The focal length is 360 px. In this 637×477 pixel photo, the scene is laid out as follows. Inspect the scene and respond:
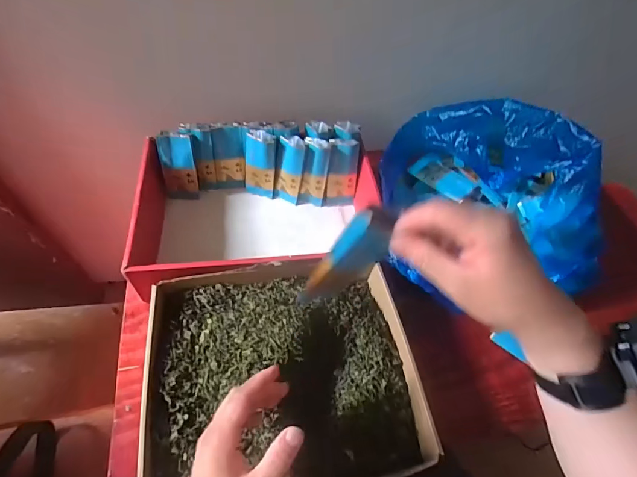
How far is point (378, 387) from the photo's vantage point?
18.61 inches

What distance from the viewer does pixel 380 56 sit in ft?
3.755

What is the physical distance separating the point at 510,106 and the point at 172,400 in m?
0.644

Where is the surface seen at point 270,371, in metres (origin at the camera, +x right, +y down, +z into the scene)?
(-0.047, 0.130, 0.355)

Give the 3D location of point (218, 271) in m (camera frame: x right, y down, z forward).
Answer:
(-0.146, 0.049, 0.528)

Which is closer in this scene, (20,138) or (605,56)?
(20,138)

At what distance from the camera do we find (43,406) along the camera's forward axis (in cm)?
103.6

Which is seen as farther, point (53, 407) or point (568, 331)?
point (53, 407)

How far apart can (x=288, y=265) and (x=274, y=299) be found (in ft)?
0.169

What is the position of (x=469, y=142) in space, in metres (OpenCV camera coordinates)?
(0.269, -0.172, 0.650)

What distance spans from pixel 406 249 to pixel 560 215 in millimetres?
410

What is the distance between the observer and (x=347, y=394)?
48.0 cm

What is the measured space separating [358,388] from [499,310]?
0.907 feet

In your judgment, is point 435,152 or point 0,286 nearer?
point 435,152

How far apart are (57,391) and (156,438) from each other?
91.3cm

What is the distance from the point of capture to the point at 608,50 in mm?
1143

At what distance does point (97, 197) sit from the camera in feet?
3.281

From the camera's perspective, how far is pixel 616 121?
1220mm

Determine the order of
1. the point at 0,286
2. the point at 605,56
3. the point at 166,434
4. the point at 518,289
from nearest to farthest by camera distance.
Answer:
the point at 518,289 < the point at 166,434 < the point at 605,56 < the point at 0,286

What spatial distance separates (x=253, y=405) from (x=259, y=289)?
21.8 centimetres

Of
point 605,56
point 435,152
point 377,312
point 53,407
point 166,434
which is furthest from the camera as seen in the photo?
point 605,56

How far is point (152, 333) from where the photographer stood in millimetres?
461

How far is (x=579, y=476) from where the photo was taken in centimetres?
32.6
